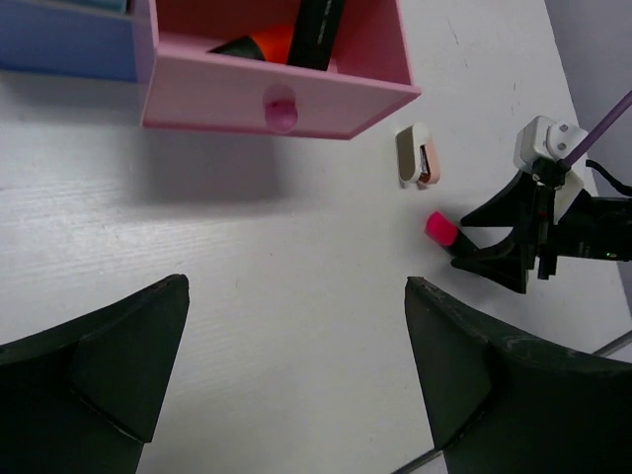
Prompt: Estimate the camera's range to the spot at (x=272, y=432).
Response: 31.2 cm.

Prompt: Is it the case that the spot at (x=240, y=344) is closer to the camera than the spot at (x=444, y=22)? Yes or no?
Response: Yes.

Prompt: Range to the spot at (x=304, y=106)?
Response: 22.8 cm.

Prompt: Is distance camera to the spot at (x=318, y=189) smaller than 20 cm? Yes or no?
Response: No.

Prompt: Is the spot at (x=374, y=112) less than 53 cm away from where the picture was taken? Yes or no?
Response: Yes.

